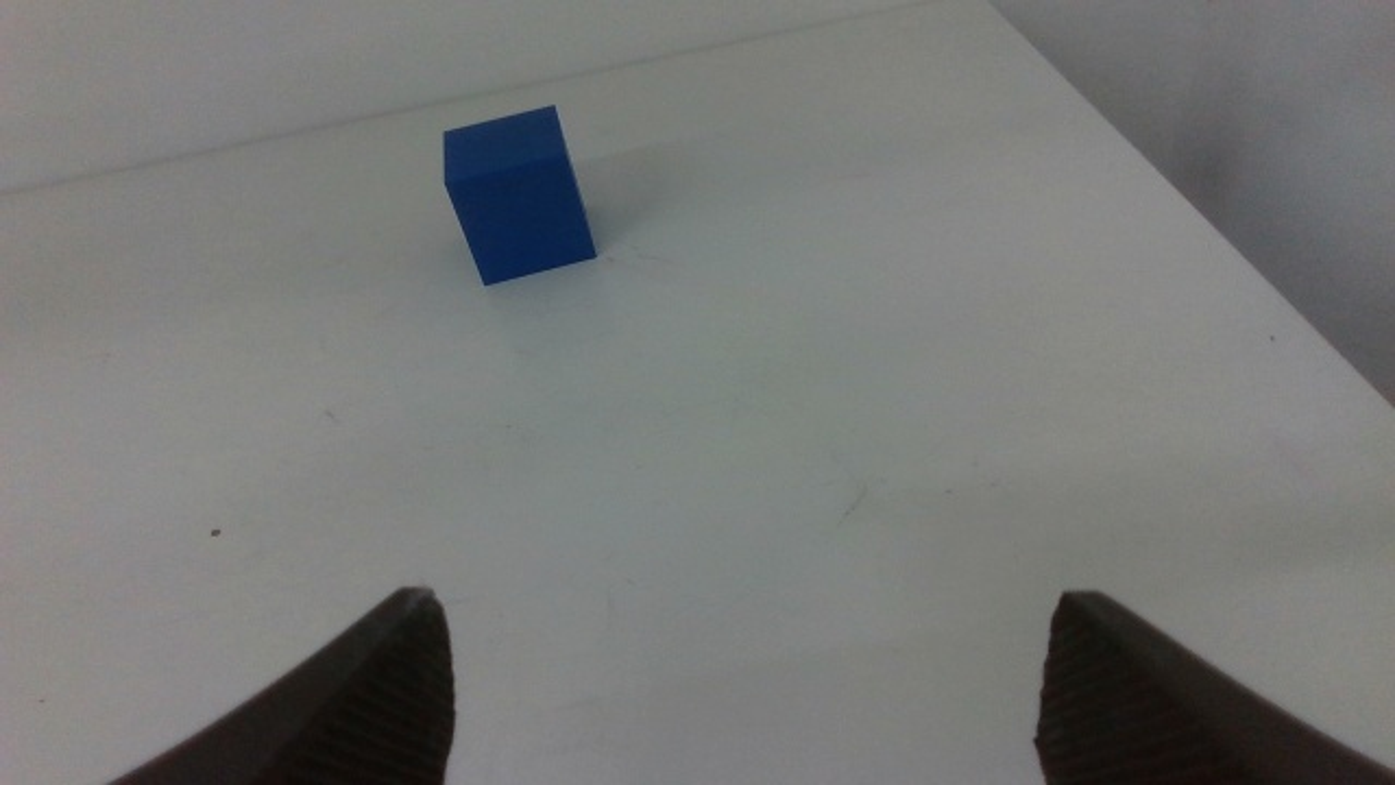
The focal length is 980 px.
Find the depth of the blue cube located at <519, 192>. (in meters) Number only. 0.410
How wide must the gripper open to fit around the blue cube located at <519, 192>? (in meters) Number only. 0.051
